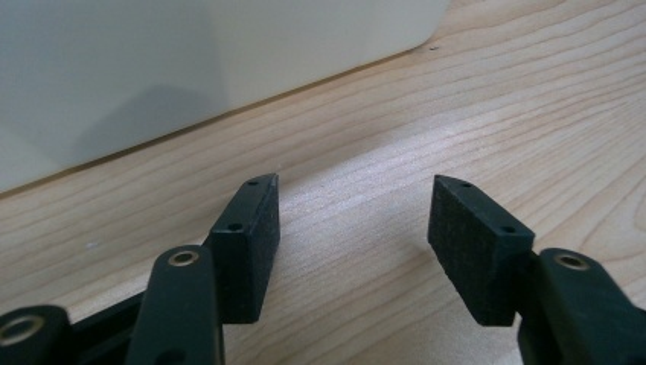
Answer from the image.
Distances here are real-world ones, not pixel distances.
As the crow flies, the spot at (x=372, y=107) to the spot at (x=407, y=87) is 21 millimeters.
In this image, the depth of the spot at (x=361, y=131) is roughly 131 millimeters.
The spot at (x=372, y=107) is at a depth of 138 millimeters.
The camera sees the spot at (x=226, y=66) at a depth of 104 millimeters.
Looking through the camera, the spot at (x=186, y=216) is about 109 millimeters away.
The distance between the camera and the spot at (x=407, y=87) comes out to 145 millimeters.
